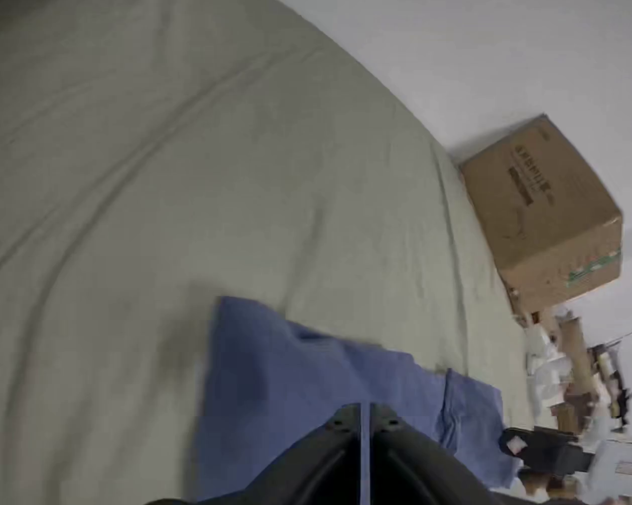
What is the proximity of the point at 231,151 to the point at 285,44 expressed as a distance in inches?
15.92

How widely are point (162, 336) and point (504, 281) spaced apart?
1031mm

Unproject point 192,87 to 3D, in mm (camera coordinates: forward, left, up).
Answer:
(260, 137, 176)

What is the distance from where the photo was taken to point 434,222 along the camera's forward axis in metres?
0.54

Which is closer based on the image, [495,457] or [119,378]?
[119,378]

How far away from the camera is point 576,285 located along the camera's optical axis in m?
0.84

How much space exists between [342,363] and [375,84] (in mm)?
905

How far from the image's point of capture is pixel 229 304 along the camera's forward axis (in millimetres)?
185

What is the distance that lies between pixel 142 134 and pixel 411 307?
33.5 cm

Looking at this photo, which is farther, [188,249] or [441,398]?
[441,398]

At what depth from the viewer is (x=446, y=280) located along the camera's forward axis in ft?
1.46

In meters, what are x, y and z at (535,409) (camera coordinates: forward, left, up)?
(0.557, -0.618, -0.443)

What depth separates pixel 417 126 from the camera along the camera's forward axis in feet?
3.07

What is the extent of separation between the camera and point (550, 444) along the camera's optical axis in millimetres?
202

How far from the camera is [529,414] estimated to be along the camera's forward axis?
0.51m

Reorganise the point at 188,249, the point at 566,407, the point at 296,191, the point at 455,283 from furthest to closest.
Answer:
the point at 566,407, the point at 455,283, the point at 296,191, the point at 188,249

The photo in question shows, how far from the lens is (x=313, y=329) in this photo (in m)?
0.22

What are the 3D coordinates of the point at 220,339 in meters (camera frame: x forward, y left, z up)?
(0.170, 0.061, -0.053)

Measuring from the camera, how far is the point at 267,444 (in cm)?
14.8

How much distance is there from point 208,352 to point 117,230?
0.10 metres

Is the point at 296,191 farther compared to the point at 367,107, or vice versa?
the point at 367,107

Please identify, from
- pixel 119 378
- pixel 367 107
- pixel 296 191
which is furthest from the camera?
pixel 367 107

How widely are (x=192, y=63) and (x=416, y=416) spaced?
46.3 centimetres
